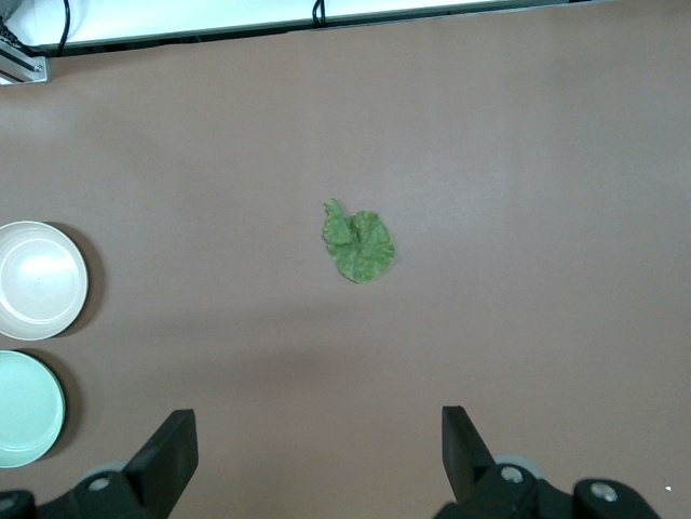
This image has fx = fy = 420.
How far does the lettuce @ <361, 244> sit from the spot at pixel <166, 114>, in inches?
Roughly 15.5 inches.
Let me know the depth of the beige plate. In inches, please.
I'd estimate 27.6 inches.
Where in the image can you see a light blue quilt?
There isn't a light blue quilt in this view.
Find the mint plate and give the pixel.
<27, 409>
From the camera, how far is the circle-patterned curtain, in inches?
I can't spot any circle-patterned curtain.
